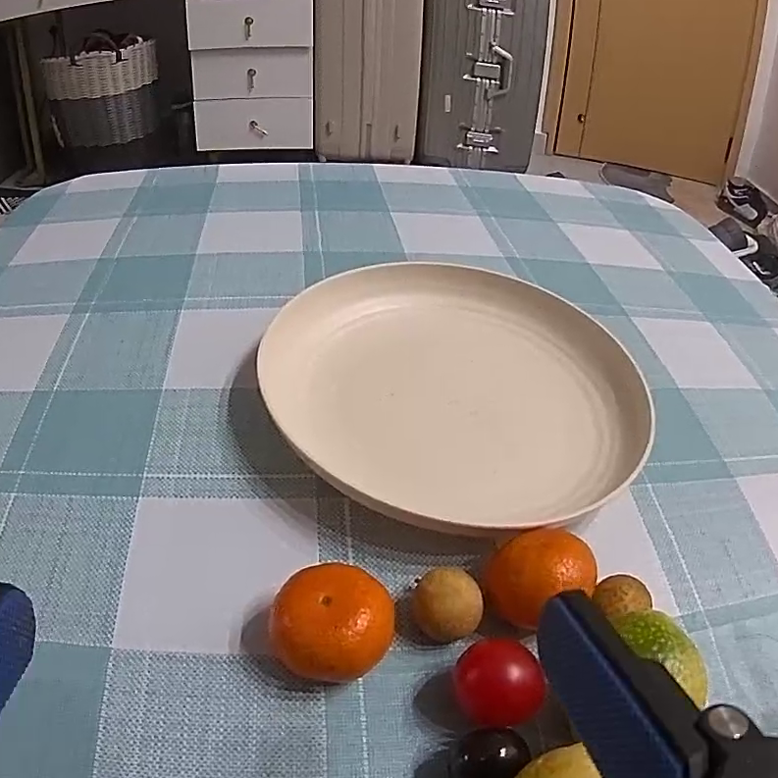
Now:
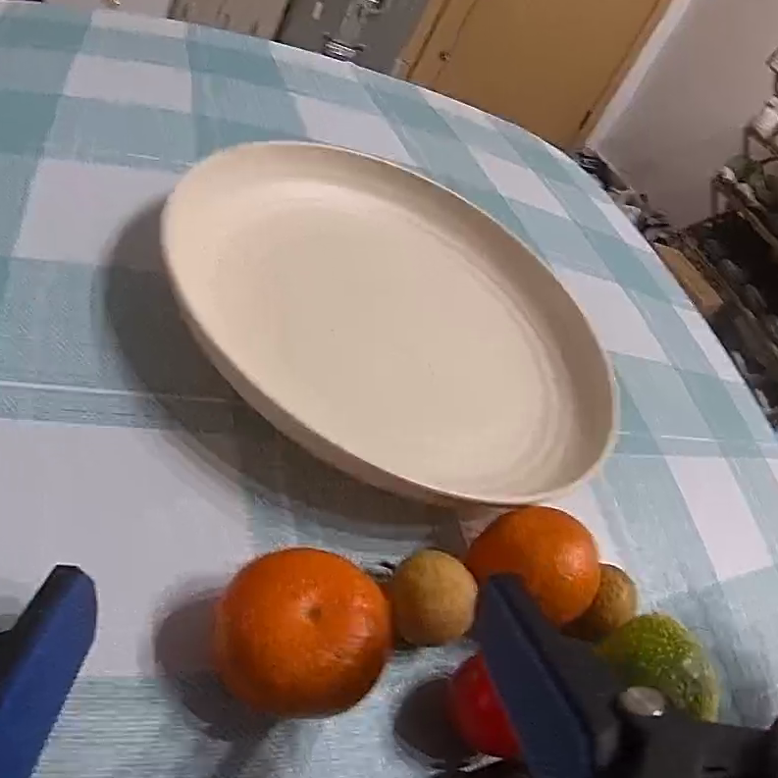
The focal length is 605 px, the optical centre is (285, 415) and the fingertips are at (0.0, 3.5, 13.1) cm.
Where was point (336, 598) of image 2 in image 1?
[345, 594]
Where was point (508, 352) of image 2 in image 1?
[564, 406]
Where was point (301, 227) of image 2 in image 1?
[374, 336]
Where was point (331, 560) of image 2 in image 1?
[345, 569]
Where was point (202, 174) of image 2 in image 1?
[291, 310]
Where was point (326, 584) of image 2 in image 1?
[339, 585]
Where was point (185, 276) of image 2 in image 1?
[280, 389]
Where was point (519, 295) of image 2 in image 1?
[580, 356]
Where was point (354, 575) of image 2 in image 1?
[360, 578]
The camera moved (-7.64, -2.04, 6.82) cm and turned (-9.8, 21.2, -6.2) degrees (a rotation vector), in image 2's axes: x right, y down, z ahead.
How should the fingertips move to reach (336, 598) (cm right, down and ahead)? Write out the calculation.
Same point in image 1: (345, 594)
Lens distortion: small
With the camera's turn undone = (345, 594) rotated by (9.8, -21.2, 6.2) degrees = (104, 483)
Parallax in x = 104 - 336 = -232 px
Pixels from centre = 104 - 285 = -181 px
Depth = (focal length · move right - pixels from centre · move ahead) / parallax = (605 · (-7.64) - (-181) · 6.82) / (-232) = (-4622.2 - (-1234.42)) / (-232) = -3387.78 / (-232) = 14.6 cm
Right of the camera ≈ 1.3 cm
Down from the camera ≈ 4.6 cm
From the fingertips = (right, down, depth) - fingertips = (1.3, 4.6, 14.6) - (0.0, 3.5, 13.1) = (1.3, 1.1, 1.5) cm
Between the fingers? maybe
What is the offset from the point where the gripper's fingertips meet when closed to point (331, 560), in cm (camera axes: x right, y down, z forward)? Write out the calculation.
Same point in image 1: (345, 569)
Lens distortion: small
With the camera's turn undone = (345, 569) rotated by (9.8, -21.2, 6.2) degrees = (106, 458)
Parallax in x = 106 - 331 = -225 px
Pixels from centre = 106 - 285 = -179 px
Depth = (focal length · move right - pixels from centre · move ahead) / parallax = (605 · (-7.64) - (-179) · 6.82) / (-225) = (-4622.2 - (-1220.78)) / (-225) = -3401.42 / (-225) = 15.1 cm
Right of the camera = (x - centre x) · depth / focal length = (331 - 285) · 15.1 / 605 = 1.1 cm
Down from the camera = (y - centre y) · depth / focal length = (560 - 415) · 15.1 / 605 = 3.6 cm
From the fingertips = (right, down, depth) - fingertips = (1.1, 3.6, 15.1) - (0.0, 3.5, 13.1) = (1.1, 0.1, 2.0) cm
Between the fingers? no
